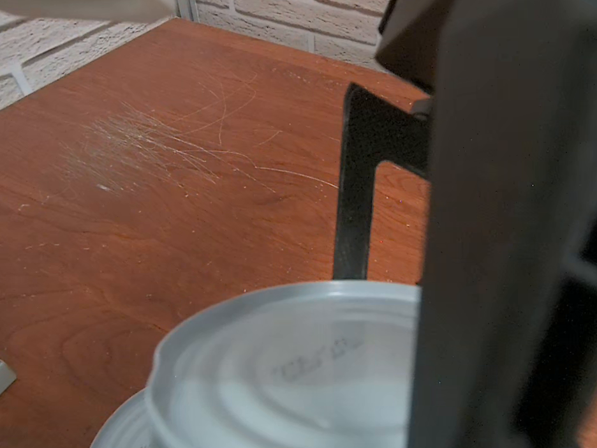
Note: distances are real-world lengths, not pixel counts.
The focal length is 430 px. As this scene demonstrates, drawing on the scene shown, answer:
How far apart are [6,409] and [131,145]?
10.48 inches

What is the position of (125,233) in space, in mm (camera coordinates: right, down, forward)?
(-150, 6, 419)

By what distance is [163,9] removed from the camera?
0.075 meters

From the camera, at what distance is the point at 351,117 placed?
4.54 inches

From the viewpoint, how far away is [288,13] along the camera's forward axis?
0.682 metres

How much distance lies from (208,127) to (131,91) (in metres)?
0.133

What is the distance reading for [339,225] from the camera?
0.407 ft

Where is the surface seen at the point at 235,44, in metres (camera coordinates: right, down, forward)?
(-0.092, -0.259, 0.668)

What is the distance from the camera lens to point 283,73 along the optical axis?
0.606 metres

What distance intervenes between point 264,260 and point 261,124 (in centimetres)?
19.7

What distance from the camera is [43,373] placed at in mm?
335

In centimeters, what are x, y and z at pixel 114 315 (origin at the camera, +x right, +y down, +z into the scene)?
(-13.6, 6.4, 36.2)

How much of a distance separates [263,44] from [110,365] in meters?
0.485

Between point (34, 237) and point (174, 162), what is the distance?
0.137 metres

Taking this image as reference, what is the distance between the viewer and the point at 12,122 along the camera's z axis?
540mm

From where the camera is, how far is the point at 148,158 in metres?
0.490

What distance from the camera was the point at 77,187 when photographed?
1.517 ft
